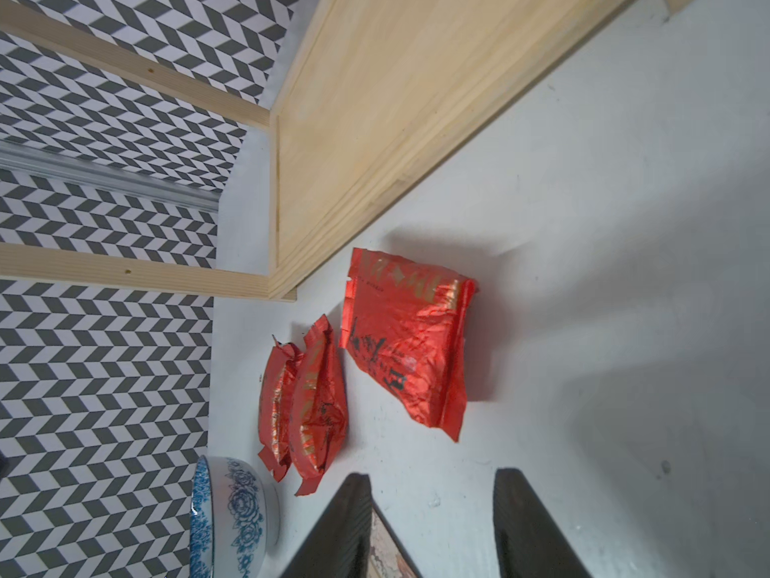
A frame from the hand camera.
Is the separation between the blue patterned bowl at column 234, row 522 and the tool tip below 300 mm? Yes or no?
yes
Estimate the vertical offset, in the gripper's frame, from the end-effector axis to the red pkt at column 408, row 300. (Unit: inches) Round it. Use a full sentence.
The TCP, moving up or down in the gripper's frame to center on the red pkt at column 408, row 300, needs to go 1 in up.
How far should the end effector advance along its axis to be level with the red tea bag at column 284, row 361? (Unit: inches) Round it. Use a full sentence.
Along the tool axis, the red tea bag at column 284, row 361 sits beyond the tool tip by 5 in.
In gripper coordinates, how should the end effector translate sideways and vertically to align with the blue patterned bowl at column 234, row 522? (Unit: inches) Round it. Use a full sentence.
To line the gripper up with the blue patterned bowl at column 234, row 522 in its own frame, it should move 5 in left and 7 in down.
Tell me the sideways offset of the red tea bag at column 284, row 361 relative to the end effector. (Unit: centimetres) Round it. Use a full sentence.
Laterally, the red tea bag at column 284, row 361 lies away from the gripper tips by 9 cm left.
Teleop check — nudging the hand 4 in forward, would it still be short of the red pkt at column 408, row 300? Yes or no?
no
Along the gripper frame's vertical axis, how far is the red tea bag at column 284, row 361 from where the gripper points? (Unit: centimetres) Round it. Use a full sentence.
For the arm to point straight at the red tea bag at column 284, row 361, its up/down shift in the gripper's frame is 7 cm down.
